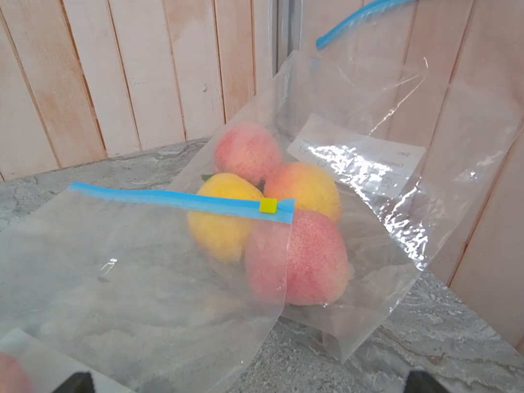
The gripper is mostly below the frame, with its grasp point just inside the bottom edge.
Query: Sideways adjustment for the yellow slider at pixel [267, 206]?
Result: Right 0.4 in.
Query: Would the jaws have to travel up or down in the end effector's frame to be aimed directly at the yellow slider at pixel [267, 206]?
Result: Down.
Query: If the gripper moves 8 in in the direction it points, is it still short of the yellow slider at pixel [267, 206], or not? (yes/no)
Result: No.
